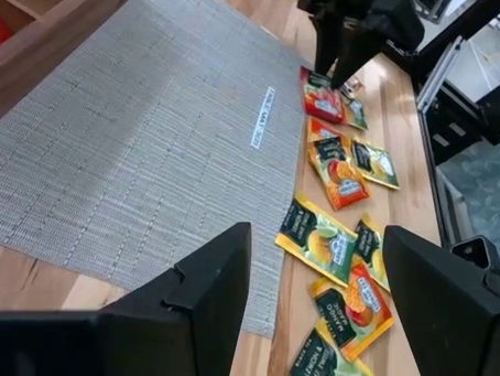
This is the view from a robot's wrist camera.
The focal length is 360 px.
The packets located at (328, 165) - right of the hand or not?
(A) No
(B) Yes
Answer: B
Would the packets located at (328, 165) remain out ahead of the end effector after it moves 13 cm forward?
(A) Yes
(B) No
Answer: A
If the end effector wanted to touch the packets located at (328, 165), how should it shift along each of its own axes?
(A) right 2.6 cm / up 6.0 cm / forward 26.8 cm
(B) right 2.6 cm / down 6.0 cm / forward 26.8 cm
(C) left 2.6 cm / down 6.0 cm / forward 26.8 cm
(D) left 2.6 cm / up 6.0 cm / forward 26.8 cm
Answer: B
